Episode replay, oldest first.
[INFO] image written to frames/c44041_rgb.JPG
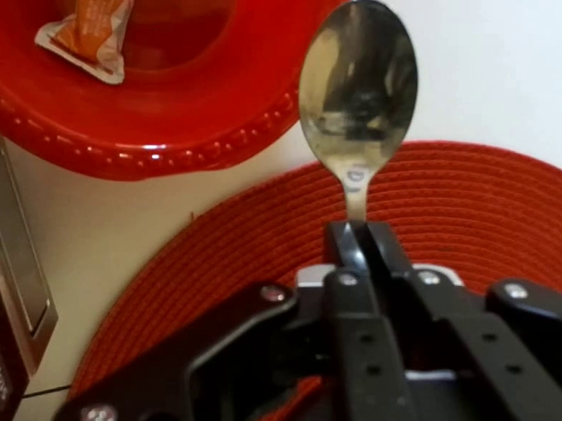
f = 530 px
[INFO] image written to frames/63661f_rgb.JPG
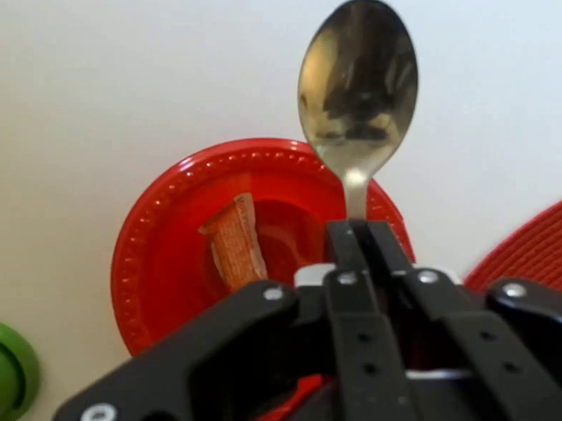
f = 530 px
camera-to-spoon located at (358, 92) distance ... 0.17 m
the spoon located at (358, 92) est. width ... 0.04 m
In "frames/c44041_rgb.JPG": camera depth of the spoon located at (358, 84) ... 0.17 m
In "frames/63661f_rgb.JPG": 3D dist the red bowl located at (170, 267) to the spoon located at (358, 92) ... 0.15 m
